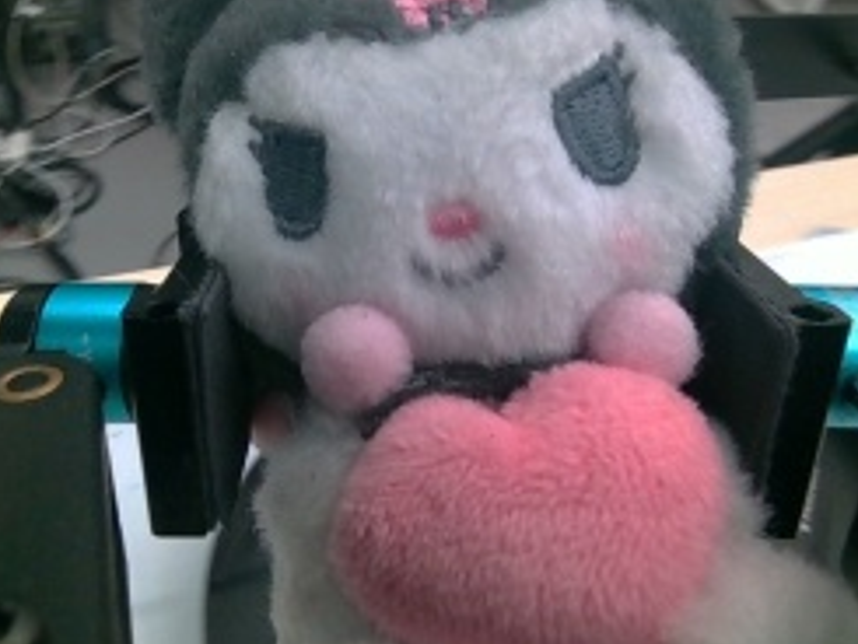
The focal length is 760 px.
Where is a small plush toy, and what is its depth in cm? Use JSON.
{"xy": [450, 85], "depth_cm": 7.8}
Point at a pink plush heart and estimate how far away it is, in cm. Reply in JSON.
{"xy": [534, 512], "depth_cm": 6.0}
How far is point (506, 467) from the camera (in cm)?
6.3
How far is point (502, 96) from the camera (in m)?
0.08
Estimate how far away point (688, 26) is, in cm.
8.3
